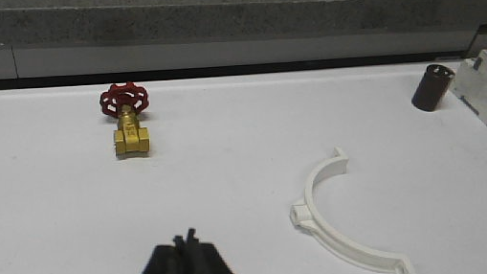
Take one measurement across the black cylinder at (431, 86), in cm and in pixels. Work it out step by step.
Real size ~ 2.8 cm
Opposite edges: (421, 81), (444, 93)
Size in pixels = sqrt((444 - 421)**2 + (93 - 81)**2) = 26 px
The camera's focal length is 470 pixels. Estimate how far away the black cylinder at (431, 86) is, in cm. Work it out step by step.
Distance = focal length * real size / size in pixels = 470 * 2.8 / 26 = 50.6 cm
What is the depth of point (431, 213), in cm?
43.7
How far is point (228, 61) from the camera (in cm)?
58.2
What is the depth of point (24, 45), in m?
0.510
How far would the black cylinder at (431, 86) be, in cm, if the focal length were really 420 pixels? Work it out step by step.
Distance = focal length * real size / size in pixels = 420 * 2.8 / 26 = 45.2 cm
